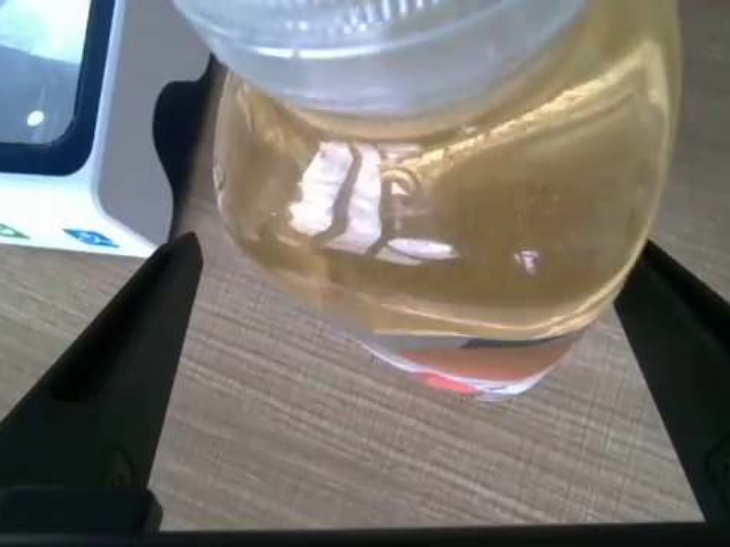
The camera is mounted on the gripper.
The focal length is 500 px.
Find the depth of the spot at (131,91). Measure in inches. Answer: 7.4 inches
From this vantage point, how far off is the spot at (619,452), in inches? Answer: 6.8 inches
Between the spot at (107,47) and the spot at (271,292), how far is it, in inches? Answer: 4.3 inches
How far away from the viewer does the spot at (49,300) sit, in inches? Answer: 8.6 inches
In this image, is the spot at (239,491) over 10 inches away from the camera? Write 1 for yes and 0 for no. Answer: 0
